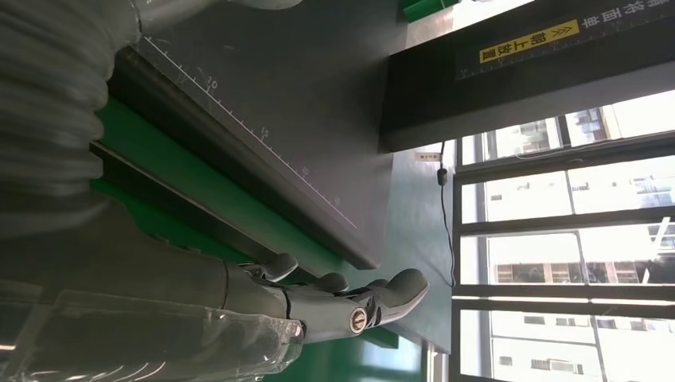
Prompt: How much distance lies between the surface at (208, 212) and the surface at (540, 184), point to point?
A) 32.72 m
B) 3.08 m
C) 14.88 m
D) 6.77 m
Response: B) 3.08 m

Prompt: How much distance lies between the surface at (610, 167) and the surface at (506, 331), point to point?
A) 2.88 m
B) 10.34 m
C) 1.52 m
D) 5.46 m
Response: C) 1.52 m

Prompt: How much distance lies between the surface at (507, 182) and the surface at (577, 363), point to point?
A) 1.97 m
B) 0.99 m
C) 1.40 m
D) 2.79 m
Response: C) 1.40 m

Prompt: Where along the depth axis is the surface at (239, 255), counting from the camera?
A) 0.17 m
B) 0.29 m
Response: B) 0.29 m

